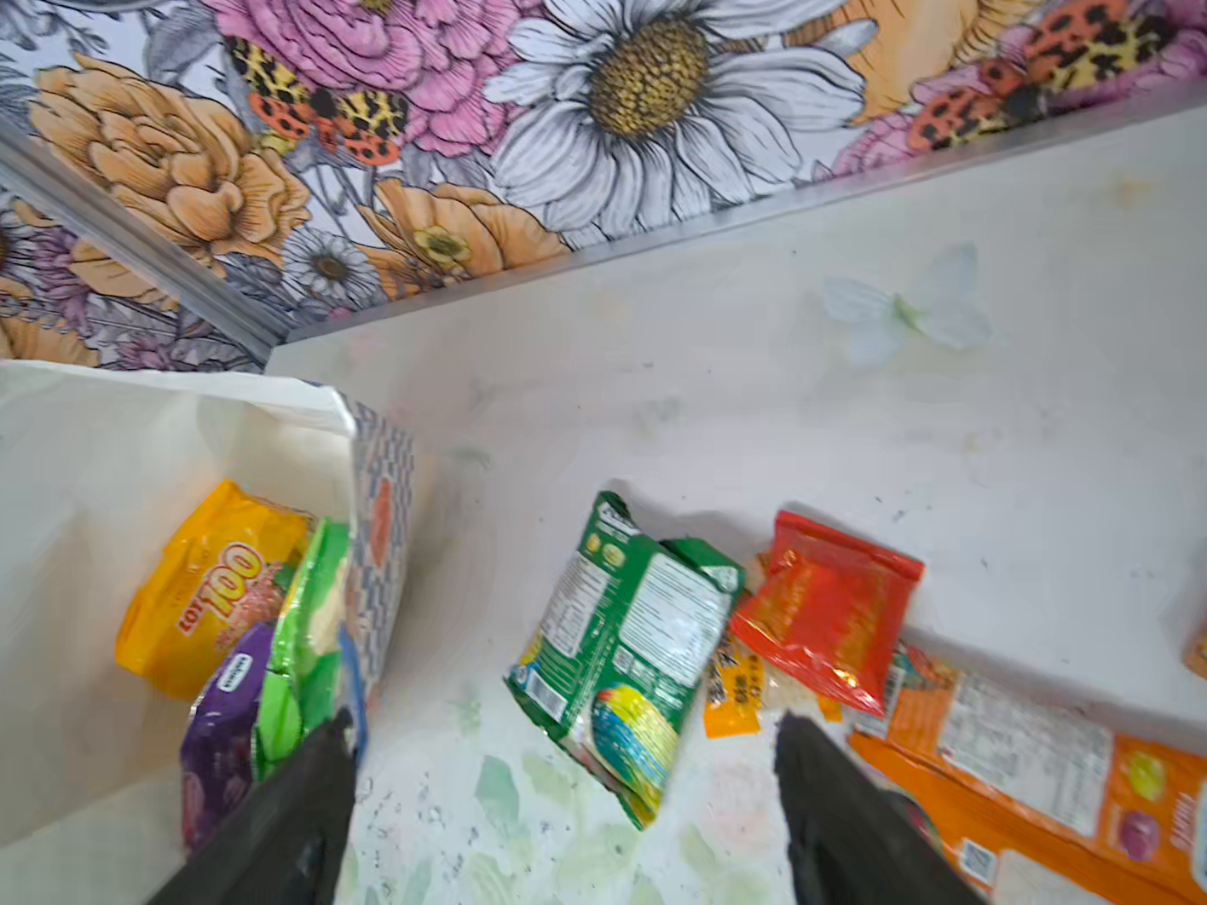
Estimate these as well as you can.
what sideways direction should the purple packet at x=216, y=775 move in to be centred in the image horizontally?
right
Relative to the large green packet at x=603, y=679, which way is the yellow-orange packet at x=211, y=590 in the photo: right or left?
left
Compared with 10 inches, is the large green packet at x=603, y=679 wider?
no
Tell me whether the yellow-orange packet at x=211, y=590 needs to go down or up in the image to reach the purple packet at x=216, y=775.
down
